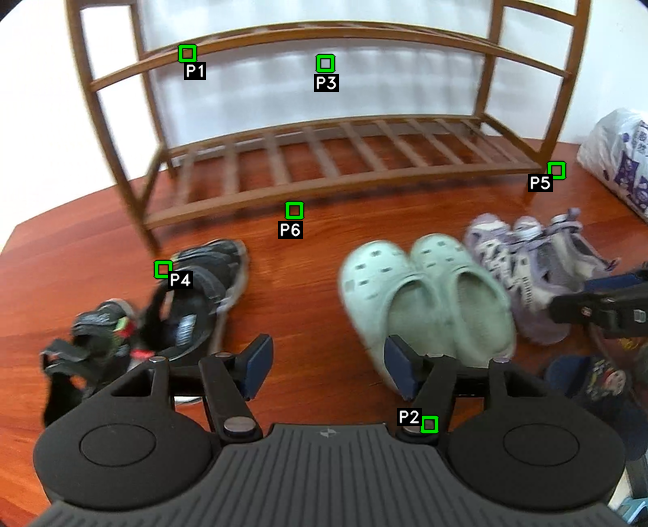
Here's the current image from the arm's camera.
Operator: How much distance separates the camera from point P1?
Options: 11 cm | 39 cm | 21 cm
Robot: 21 cm
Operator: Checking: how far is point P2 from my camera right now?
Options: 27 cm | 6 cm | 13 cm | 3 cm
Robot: 6 cm
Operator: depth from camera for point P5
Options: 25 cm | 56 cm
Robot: 56 cm
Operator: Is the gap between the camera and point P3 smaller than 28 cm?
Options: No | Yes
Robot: No
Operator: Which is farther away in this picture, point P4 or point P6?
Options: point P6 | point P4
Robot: point P6
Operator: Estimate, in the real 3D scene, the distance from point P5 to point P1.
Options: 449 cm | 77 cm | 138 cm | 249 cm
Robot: 77 cm
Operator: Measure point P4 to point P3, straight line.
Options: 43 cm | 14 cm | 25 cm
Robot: 43 cm
